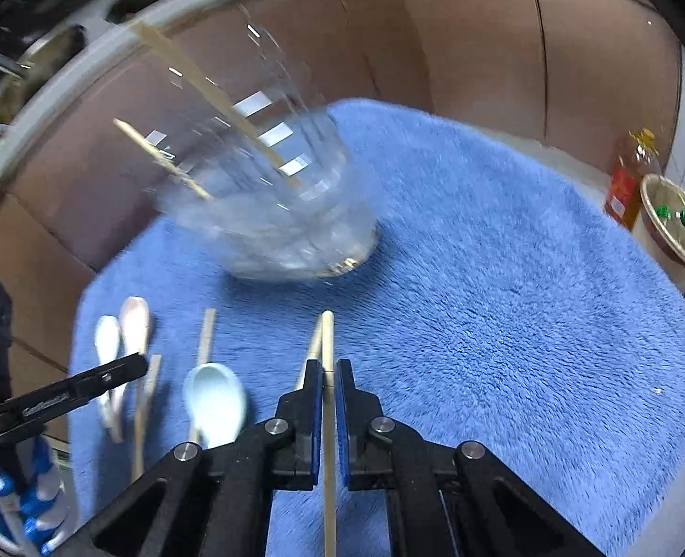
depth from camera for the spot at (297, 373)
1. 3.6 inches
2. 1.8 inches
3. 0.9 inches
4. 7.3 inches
4
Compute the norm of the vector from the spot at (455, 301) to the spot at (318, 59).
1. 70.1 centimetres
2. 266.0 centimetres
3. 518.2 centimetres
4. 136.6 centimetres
1
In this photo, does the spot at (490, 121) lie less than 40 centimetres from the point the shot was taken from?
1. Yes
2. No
2
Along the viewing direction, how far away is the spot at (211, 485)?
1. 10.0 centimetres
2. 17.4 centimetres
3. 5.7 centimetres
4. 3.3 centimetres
3
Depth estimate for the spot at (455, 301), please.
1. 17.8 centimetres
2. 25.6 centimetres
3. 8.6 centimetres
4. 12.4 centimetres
1
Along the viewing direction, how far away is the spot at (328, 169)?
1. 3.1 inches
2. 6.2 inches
2
